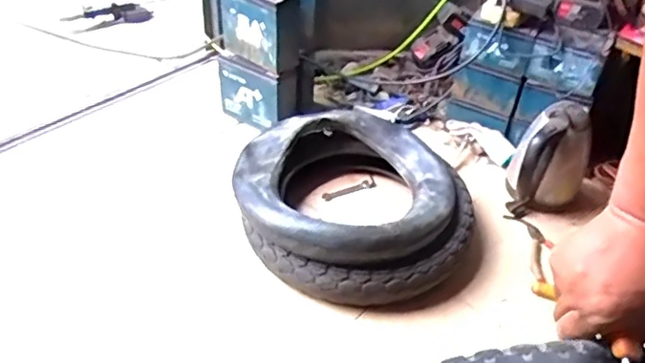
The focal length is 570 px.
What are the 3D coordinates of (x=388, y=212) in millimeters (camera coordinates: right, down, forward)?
(146, 69, 1252)

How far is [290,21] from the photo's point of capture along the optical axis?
1244 mm

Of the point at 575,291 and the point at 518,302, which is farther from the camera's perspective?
the point at 518,302

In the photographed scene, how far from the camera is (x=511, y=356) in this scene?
1.479ft

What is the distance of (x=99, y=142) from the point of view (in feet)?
4.545

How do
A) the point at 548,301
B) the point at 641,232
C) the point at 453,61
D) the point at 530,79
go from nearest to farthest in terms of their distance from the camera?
the point at 641,232 < the point at 548,301 < the point at 530,79 < the point at 453,61

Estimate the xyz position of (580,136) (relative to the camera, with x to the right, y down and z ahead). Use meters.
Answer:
(0.515, -0.091, 1.116)

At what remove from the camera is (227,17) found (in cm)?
128.7

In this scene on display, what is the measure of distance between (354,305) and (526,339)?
31.9 cm

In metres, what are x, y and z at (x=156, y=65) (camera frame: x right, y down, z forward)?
(-0.484, -0.339, 1.694)

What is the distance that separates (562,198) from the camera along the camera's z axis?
47.24 inches

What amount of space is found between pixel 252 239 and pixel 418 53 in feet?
2.420

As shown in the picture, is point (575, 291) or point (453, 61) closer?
point (575, 291)

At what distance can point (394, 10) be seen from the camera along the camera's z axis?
60.21 inches

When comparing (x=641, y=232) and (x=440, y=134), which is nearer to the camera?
(x=641, y=232)

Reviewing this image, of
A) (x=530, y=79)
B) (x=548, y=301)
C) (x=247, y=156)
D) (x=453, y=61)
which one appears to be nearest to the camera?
(x=548, y=301)

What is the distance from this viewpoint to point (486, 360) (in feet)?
1.496

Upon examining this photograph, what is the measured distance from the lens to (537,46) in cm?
123.9

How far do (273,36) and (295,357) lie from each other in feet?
2.216

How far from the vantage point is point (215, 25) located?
1.540m

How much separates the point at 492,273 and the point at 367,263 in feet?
0.886

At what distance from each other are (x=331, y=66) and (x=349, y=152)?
0.397 metres
